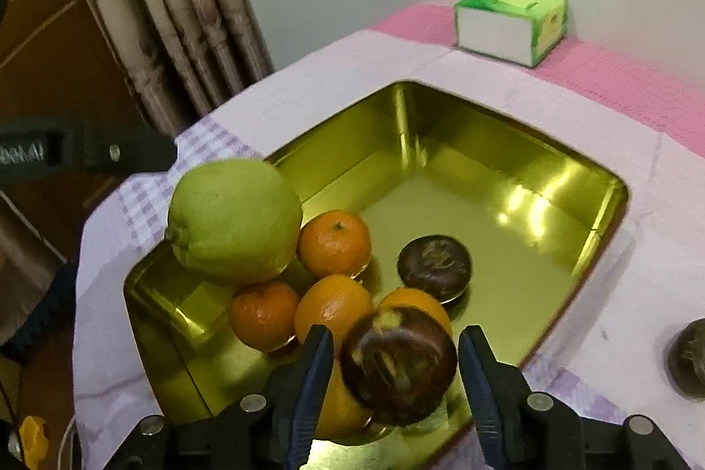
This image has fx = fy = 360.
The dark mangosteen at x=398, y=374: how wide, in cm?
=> Best guess: 3.5 cm.
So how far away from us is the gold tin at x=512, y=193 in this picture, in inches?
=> It's roughly 8.7 in from the lens.
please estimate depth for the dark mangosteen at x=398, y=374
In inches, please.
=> Close to 3.9 in.
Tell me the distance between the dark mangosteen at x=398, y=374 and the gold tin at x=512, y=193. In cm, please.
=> About 16.2 cm, straight-line.
